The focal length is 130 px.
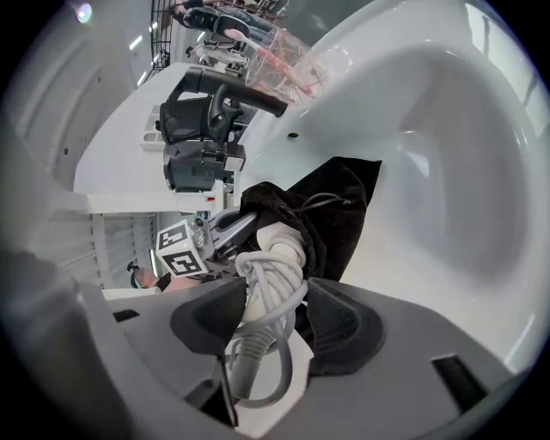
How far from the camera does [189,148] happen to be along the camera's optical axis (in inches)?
44.85

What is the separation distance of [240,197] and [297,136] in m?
0.31

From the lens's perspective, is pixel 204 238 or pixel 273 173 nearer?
pixel 204 238

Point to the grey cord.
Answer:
(270, 289)

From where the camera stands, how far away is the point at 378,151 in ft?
0.54

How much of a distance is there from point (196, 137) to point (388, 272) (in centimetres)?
160.7

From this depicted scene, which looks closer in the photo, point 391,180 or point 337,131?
point 391,180

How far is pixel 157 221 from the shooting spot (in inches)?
131.09

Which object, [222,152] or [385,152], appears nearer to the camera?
[385,152]

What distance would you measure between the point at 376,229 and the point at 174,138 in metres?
1.51

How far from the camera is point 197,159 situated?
3.932 ft

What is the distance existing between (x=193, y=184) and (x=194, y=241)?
1603 mm

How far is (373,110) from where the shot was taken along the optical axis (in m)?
0.12

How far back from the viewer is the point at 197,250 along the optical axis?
0.19 m

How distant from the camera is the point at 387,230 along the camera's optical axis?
167 millimetres

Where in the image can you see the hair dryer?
(278, 239)

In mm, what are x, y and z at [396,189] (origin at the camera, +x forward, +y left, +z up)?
(150, -176, 39)

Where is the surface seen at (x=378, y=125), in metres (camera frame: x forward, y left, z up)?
(0.142, -0.153, 0.135)

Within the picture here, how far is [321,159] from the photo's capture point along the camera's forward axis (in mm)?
270
